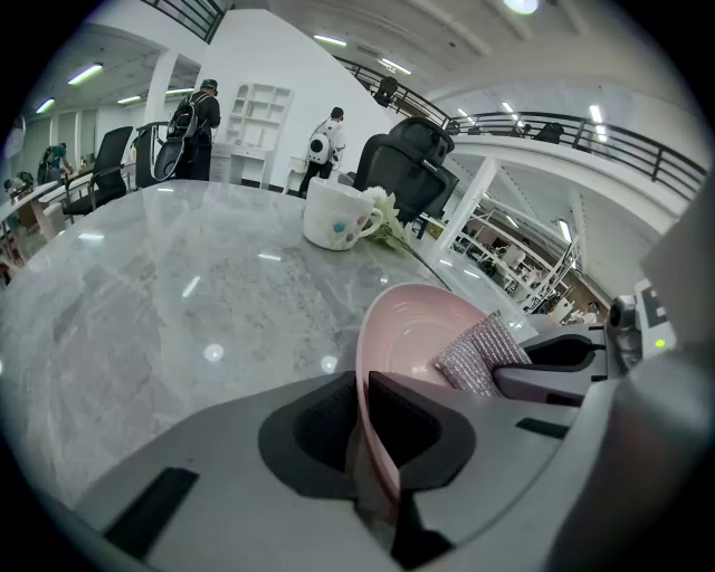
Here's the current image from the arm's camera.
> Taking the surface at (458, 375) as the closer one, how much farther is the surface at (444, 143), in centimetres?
approximately 38.2 centimeters
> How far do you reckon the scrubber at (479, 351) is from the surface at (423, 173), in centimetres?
approximately 77.6 centimeters
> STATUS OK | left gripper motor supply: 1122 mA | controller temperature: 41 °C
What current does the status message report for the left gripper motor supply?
1122 mA
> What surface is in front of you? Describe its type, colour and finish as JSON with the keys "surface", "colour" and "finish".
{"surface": "tabletop", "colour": "grey", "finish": "glossy, marble-like"}
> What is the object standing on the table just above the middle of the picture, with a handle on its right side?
It is a white mug with small coloured decorations.
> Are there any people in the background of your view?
Yes, a few people can be seen in the background.
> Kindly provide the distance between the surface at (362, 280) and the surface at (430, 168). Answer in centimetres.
approximately 69.3 centimeters
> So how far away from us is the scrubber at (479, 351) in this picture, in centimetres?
approximately 13.8 centimeters
